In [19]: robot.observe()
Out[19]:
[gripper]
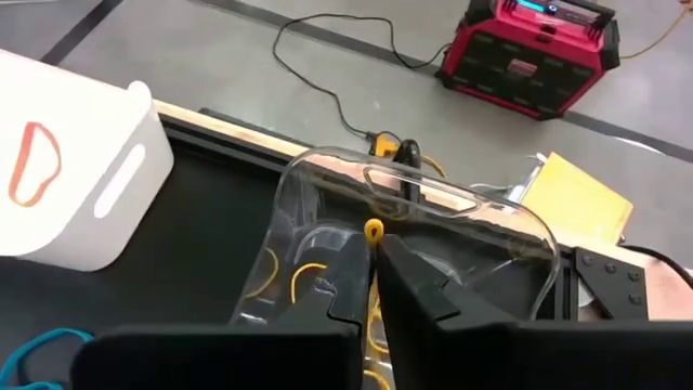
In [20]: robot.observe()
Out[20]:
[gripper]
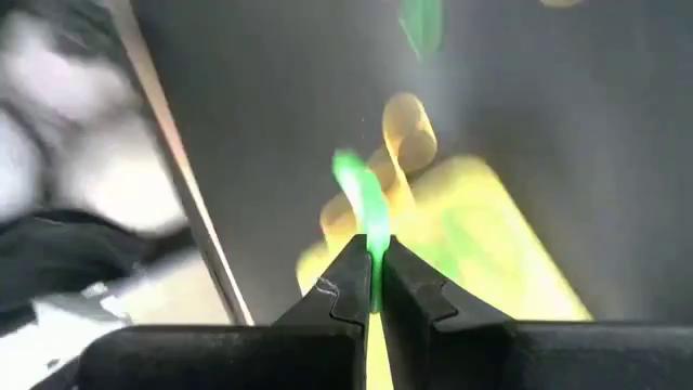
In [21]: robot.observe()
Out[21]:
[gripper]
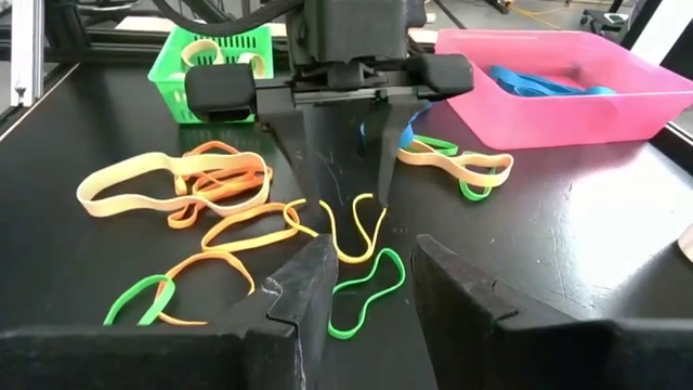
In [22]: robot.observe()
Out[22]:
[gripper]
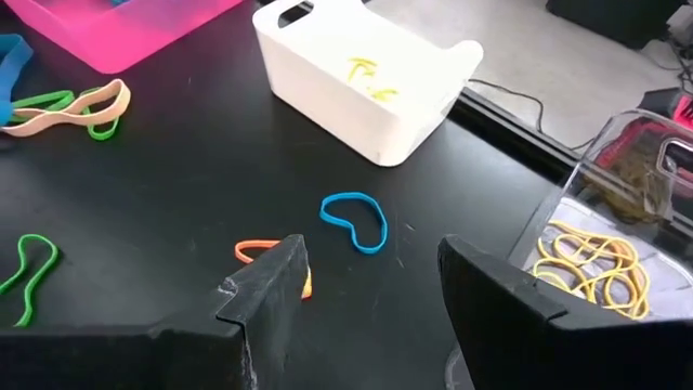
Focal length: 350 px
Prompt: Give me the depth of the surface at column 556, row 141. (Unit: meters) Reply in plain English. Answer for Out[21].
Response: Its depth is about 0.39m.

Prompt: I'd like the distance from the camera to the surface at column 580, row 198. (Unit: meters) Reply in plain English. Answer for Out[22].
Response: 0.34m or so.

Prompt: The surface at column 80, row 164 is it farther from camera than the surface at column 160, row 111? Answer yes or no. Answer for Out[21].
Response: no

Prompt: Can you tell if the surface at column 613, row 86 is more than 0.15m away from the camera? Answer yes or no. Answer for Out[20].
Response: yes

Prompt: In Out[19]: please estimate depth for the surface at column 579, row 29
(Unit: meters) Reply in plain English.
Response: Its depth is about 1.17m.

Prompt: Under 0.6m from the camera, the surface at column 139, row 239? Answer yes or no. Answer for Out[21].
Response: yes

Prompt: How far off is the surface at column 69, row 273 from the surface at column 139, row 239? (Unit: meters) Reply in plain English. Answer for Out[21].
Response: About 0.04m apart.

